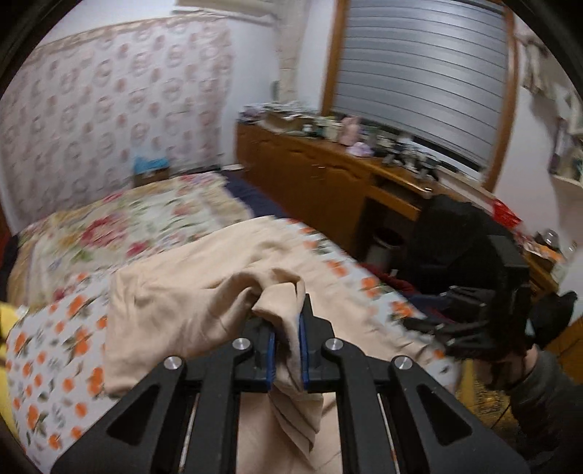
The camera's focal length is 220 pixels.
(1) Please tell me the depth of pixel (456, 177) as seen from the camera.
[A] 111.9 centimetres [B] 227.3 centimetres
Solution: A
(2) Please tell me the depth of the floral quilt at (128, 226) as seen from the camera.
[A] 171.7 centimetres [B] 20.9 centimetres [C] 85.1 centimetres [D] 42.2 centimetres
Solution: C
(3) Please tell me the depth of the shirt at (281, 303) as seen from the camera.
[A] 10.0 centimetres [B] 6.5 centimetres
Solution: A
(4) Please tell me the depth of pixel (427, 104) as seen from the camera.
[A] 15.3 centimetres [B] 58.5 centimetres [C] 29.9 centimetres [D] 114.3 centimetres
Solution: D
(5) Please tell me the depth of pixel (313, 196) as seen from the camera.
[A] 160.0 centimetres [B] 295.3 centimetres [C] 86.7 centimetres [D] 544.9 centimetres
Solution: A
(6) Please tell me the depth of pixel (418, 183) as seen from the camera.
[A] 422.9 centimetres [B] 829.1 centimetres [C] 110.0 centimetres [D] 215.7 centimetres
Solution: C
